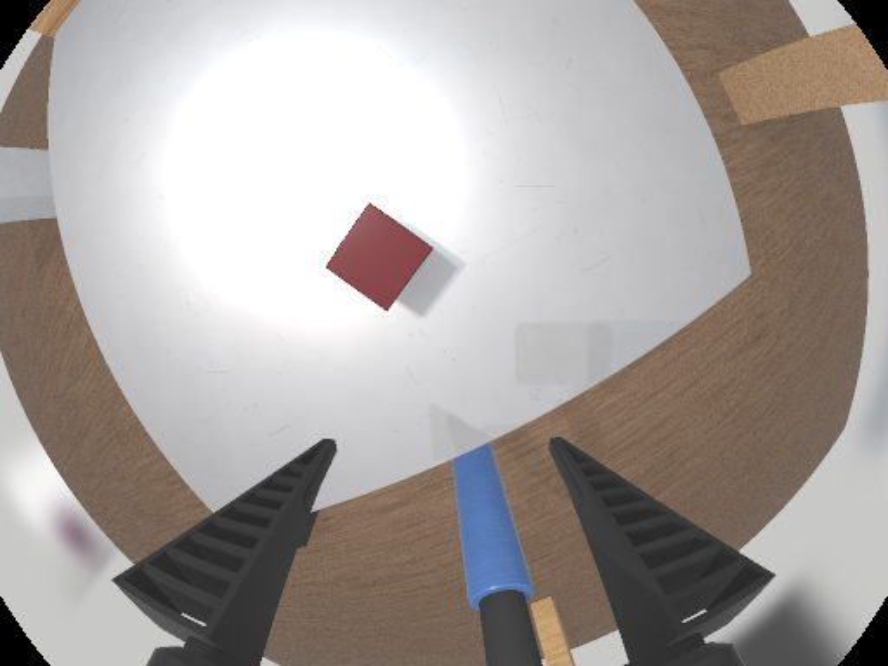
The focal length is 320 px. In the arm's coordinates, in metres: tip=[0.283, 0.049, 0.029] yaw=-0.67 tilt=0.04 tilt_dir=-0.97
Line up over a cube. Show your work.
Cube: pixel (378, 257)
Where the gripper would land: (435, 354)
Error right in the picture: about -0.033 m
Error up in the picture: about 0.074 m
Picture right, in the arm's axes = (cos(yaw), sin(yaw)) = (cos(-0.67), sin(-0.67)) = (0.784, -0.621)
Picture up, in the arm's axes = (-sin(yaw), cos(yaw)) = (0.621, 0.784)
Move = error right * picture right + error up * picture up = -0.033 * (0.784, -0.621) + 0.074 * (0.621, 0.784) = (0.020, 0.079) m
New position = tip + move = (0.283, 0.049) + (0.020, 0.079) = (0.303, 0.128) m
Length of the move = sqrt(0.020^2 + 0.079^2) = 0.081 m
Lined up to begin with (within 0.02 m)? 0.081 >= 0.02, so no
